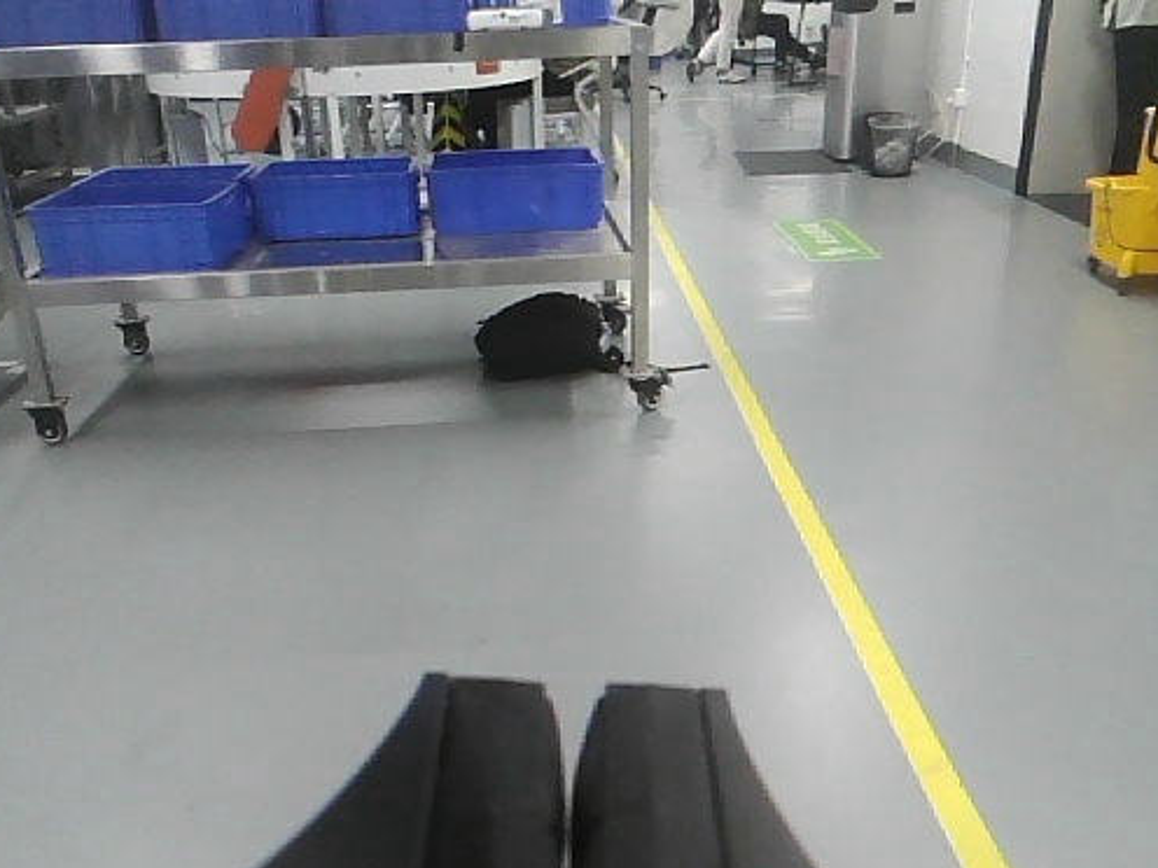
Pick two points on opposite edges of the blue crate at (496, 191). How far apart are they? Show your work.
Physical span ≈ 42.5 cm
Edge pixels: (431, 195), (603, 187)
Span in the image = √((603 − 431)² + (195 − 187)²) = 172 px
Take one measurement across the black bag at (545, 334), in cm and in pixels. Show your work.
Physical span ≈ 33.0 cm
Edge pixels: (475, 342), (602, 329)
Span in the image = √((602 − 475)² + (342 − 329)²) = 128 px
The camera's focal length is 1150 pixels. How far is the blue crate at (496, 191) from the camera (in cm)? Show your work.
Distance = focal length × physical span ÷ span in the image = 1150 × 42.5 ÷ 172 = 284.2 cm
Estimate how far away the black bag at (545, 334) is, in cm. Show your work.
Distance = focal length × physical span ÷ span in the image = 1150 × 33.0 ÷ 128 = 296.5 cm
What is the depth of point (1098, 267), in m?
3.793
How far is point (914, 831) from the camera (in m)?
1.400
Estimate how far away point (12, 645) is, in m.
1.856
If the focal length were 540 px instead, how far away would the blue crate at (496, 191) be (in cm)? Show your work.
Distance = focal length × physical span ÷ span in the image = 540 × 42.5 ÷ 172 = 133.4 cm
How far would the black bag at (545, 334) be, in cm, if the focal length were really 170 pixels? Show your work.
Distance = focal length × physical span ÷ span in the image = 170 × 33.0 ÷ 128 = 43.8 cm
